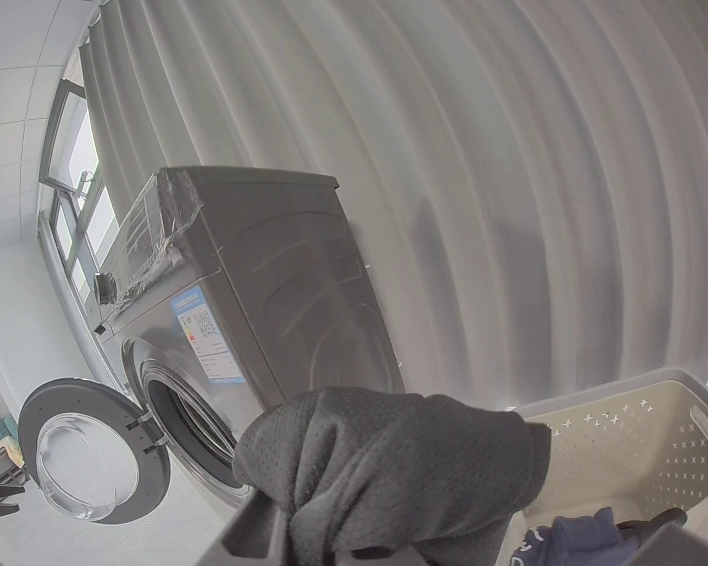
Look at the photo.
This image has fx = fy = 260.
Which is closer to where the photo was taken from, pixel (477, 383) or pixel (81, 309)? Pixel (477, 383)
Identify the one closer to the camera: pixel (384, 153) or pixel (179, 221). Pixel (179, 221)
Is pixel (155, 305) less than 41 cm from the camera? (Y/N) Y
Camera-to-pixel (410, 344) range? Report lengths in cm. Roughly 77.0 cm
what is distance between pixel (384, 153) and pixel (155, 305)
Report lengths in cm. Roughly 63.6 cm
